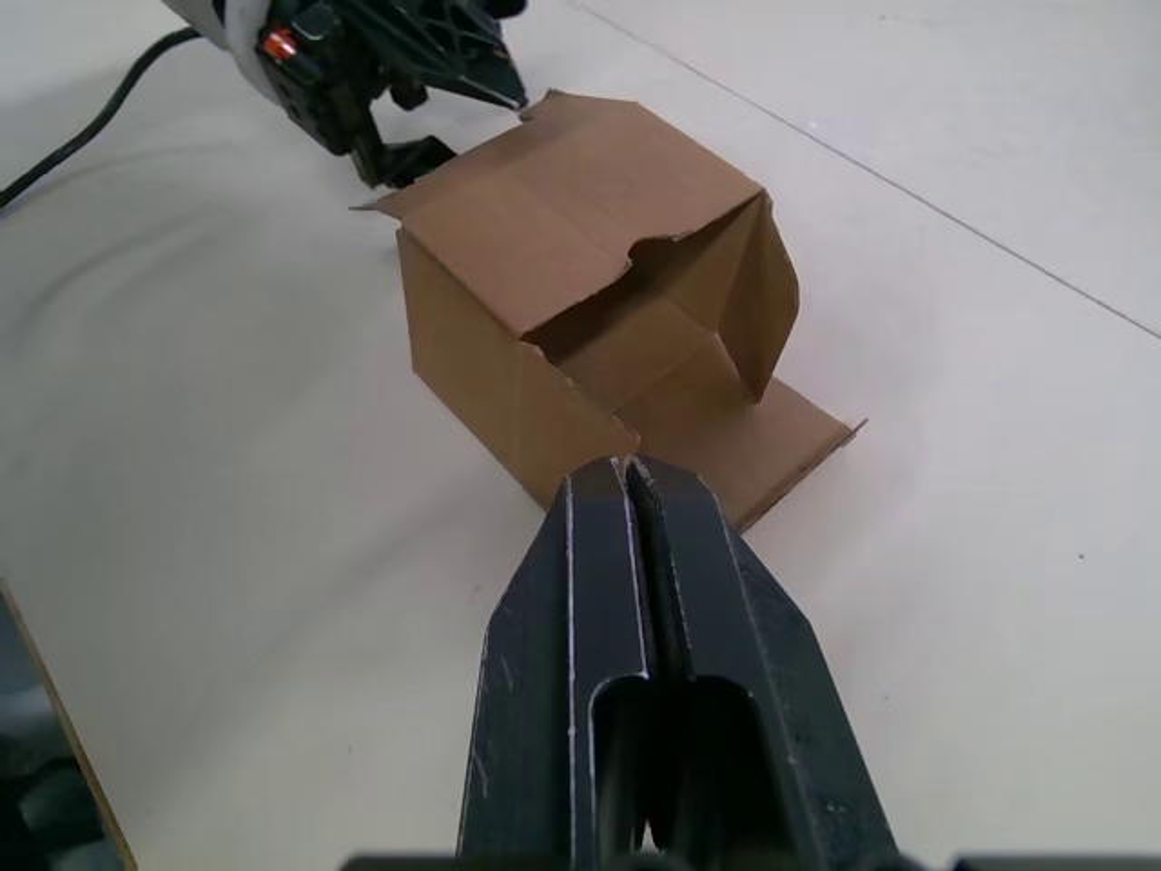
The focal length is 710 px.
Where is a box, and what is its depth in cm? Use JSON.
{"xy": [603, 285], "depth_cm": 19.7}
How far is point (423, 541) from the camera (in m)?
0.218
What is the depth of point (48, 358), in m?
0.260
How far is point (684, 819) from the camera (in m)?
0.064
